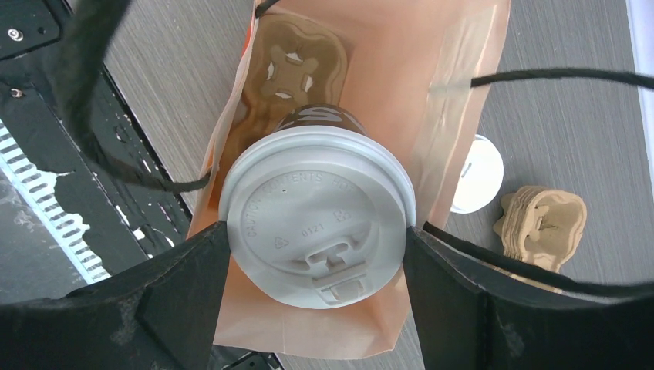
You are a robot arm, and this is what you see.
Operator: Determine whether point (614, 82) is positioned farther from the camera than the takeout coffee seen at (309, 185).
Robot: Yes.
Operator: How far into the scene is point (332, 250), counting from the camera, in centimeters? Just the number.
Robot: 14.5
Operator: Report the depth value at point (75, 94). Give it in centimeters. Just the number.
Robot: 33.4
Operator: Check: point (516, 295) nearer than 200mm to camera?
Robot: Yes.
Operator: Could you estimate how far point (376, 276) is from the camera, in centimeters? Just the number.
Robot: 14.7
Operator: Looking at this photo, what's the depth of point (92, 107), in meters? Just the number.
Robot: 0.341
